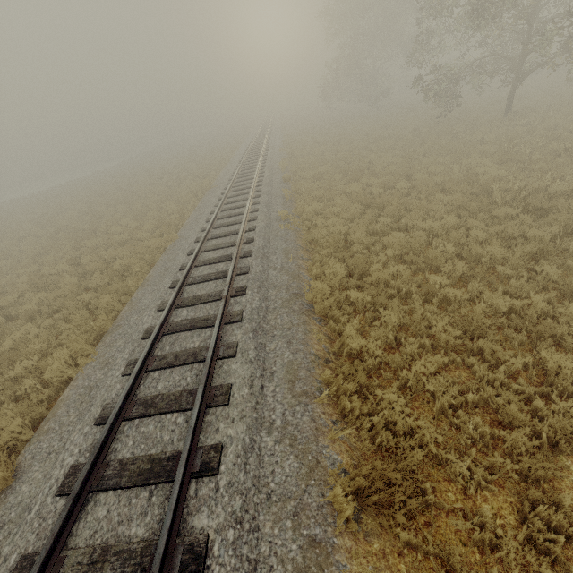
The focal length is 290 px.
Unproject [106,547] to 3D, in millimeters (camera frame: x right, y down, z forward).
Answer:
(-2231, 3227, 3543)

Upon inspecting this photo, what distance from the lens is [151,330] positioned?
278 inches

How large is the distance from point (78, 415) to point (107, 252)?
10.00m

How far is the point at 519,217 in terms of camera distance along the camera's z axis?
840 cm

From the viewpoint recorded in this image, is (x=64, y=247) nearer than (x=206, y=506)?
No

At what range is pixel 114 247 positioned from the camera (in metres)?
14.2

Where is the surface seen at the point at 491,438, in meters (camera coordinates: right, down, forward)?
(3.08, 2.28, 4.30)

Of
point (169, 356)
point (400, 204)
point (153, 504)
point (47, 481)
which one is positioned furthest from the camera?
point (400, 204)

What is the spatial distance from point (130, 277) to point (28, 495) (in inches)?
308

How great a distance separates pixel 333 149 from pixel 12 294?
20.8 metres

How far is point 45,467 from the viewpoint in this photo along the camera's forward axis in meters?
4.84

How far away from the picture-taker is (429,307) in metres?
6.47

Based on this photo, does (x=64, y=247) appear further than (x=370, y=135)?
No

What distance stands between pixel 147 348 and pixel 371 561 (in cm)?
530

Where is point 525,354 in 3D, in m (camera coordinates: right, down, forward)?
(4.08, 1.17, 4.88)

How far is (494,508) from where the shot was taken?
3680 mm

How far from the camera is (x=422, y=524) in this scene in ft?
12.1

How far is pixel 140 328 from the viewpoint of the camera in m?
7.41

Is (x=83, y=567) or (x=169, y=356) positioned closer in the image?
(x=83, y=567)

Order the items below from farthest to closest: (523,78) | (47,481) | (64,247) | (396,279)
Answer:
(523,78)
(64,247)
(396,279)
(47,481)

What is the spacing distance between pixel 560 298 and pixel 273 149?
2554cm
